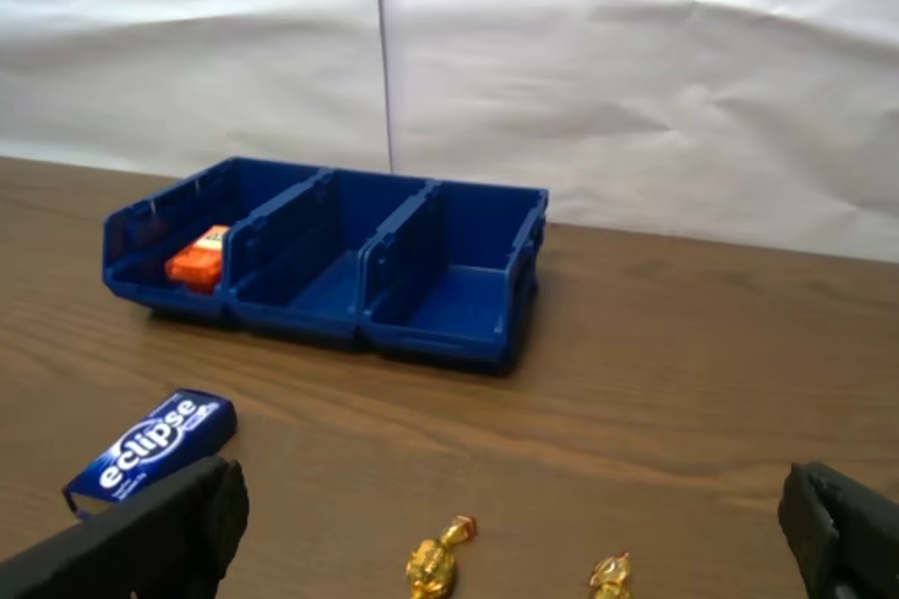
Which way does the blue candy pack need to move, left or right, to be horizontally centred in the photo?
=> Right
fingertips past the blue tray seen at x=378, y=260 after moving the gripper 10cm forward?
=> No
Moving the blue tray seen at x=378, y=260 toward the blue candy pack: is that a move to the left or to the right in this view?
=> Left
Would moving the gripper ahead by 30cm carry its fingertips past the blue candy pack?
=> Yes
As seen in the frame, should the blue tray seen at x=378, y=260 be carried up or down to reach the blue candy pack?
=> Down
